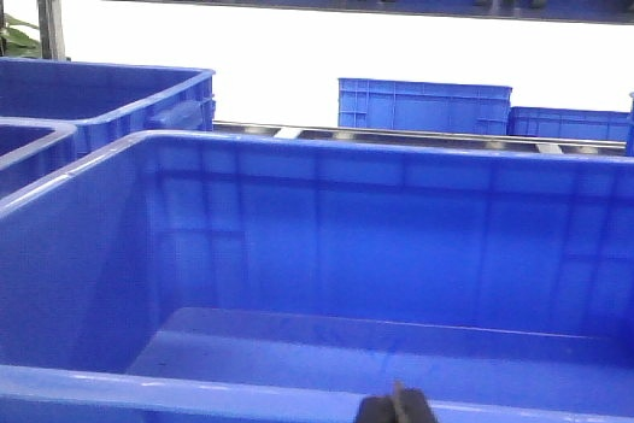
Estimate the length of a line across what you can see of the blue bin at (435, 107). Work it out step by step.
Actual size ~ 41.5 cm
Opposite edges: (339, 102), (507, 111)
Size in the image = sqrt((507 - 339)**2 + (111 - 102)**2) = 168 px
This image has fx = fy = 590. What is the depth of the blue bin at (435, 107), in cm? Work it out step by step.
Depth = focal length * actual size / size in the image = 590 * 41.5 / 168 = 145.7 cm
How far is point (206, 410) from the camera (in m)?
0.186
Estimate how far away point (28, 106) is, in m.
0.808
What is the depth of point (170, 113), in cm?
63.1
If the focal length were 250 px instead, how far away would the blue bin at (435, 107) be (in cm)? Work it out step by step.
Depth = focal length * actual size / size in the image = 250 * 41.5 / 168 = 61.8 cm
